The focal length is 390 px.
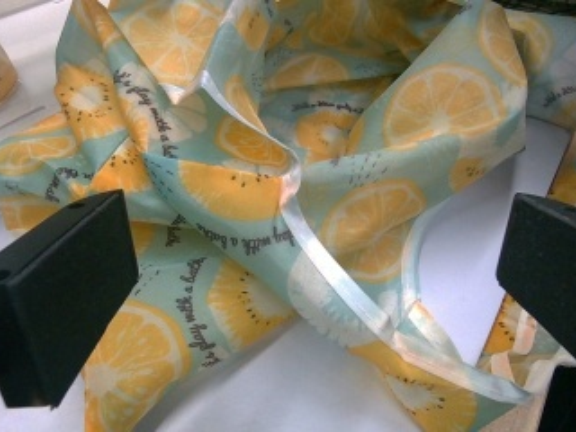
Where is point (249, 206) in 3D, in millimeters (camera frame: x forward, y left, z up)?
(138, 14, 4)

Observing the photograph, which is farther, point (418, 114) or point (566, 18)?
point (566, 18)

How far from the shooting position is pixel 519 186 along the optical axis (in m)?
0.226

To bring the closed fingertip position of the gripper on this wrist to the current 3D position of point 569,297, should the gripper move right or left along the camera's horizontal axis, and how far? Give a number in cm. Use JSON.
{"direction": "right", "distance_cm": 4.5}

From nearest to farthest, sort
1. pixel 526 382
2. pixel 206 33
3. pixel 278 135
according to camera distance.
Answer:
pixel 526 382
pixel 206 33
pixel 278 135

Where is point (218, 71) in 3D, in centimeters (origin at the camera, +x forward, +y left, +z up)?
(15.3, 2.7, 5.7)

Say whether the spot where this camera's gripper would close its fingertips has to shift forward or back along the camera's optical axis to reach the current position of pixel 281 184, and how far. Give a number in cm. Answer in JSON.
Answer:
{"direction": "forward", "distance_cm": 3.0}

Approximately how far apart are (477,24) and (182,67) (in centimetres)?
13.1

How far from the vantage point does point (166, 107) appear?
15.3 centimetres

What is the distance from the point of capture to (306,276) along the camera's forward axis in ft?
0.430

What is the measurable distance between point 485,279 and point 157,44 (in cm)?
18.0

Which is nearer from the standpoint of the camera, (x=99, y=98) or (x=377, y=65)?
(x=99, y=98)

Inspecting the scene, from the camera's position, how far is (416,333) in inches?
5.96

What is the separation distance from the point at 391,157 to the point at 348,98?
11.9 cm

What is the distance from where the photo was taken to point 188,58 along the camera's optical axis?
159 millimetres

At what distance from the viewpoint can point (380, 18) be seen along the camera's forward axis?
240 millimetres

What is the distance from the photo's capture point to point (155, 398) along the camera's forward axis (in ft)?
0.418

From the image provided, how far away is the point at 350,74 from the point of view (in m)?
0.252

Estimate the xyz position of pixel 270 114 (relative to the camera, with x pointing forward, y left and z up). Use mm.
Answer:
(239, 10, 62)

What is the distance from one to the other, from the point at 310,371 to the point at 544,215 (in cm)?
10.2

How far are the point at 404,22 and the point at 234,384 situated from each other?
0.714ft

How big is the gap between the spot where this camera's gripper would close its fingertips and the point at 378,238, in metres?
0.065

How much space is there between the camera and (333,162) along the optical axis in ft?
0.491

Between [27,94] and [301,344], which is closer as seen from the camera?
[301,344]

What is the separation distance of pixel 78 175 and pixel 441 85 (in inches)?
6.13

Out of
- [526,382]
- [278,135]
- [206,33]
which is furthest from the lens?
[278,135]

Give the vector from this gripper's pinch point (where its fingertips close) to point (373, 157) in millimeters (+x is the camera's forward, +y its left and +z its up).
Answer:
(39, -22, 25)
